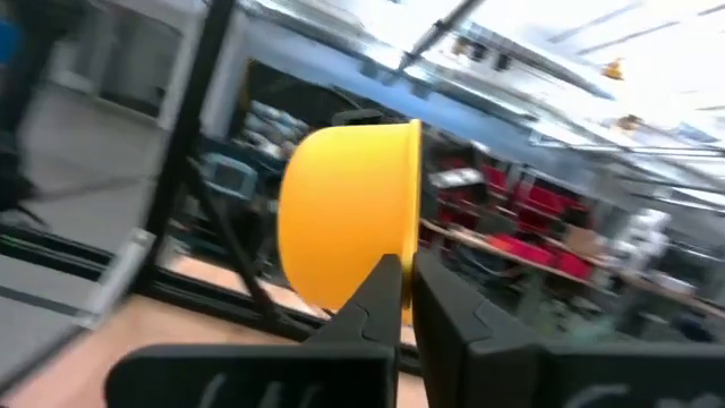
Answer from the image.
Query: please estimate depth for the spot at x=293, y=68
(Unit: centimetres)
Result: 472.7 cm
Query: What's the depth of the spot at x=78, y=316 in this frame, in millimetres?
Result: 490 mm
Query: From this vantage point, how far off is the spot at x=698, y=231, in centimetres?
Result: 472.5 cm
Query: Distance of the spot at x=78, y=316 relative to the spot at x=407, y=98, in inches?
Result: 190.9 in
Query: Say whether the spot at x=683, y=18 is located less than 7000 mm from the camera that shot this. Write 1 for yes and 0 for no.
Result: 1
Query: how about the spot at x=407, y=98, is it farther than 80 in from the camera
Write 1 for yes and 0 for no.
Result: 1
